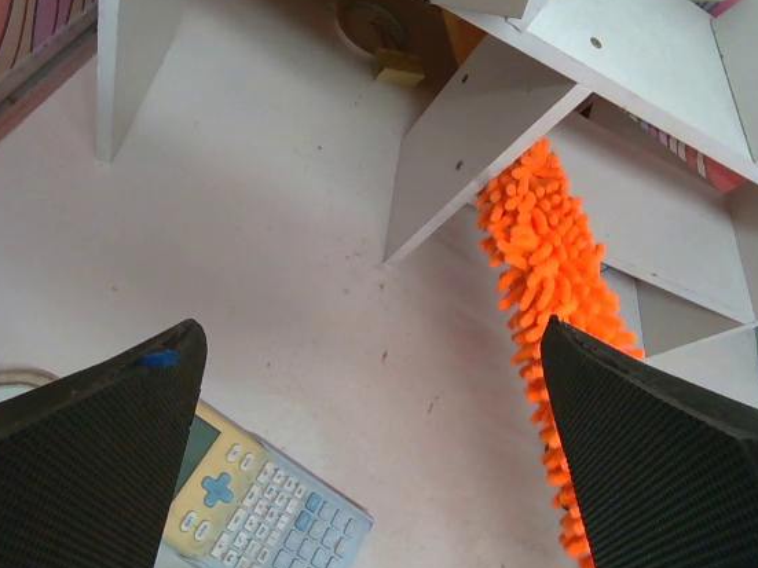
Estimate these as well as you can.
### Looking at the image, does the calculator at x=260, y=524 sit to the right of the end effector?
No

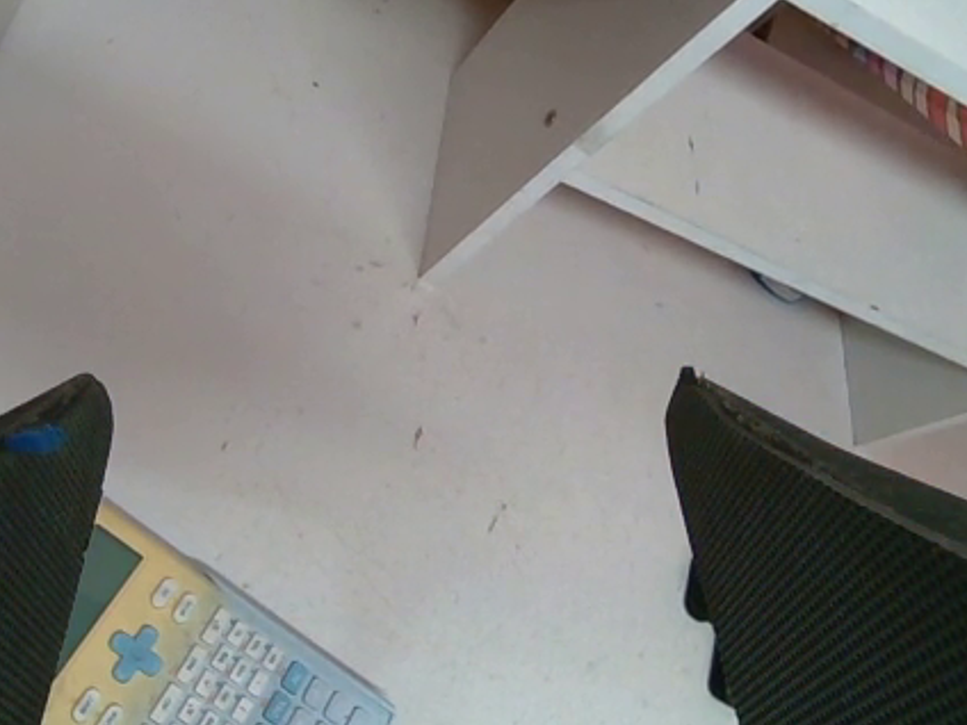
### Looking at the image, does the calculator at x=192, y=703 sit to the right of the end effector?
No

